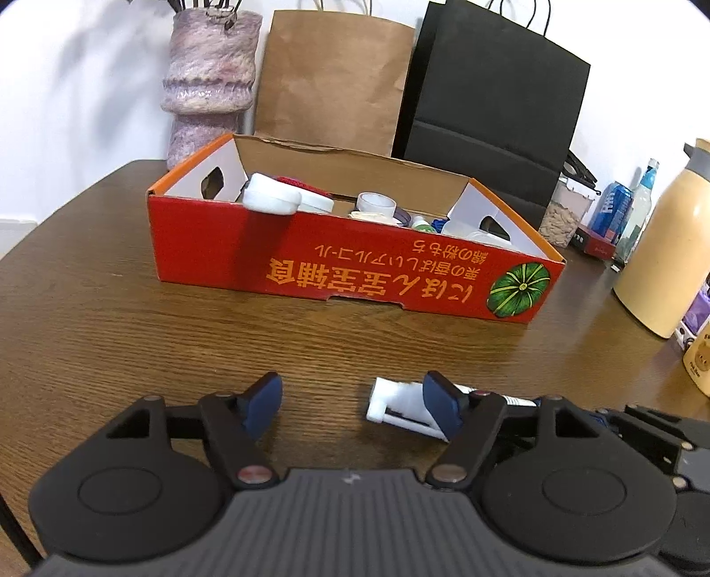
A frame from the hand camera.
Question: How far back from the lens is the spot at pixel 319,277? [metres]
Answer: 0.227 metres.

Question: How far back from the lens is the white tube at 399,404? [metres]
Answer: 0.163 metres.

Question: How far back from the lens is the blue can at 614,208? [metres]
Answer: 0.528 metres.

